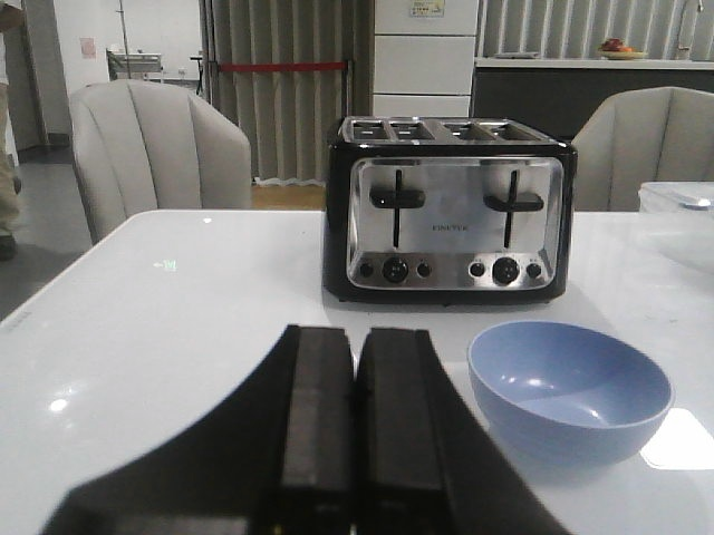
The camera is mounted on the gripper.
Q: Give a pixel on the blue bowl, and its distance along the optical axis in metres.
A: 569,390, 0.431 metres
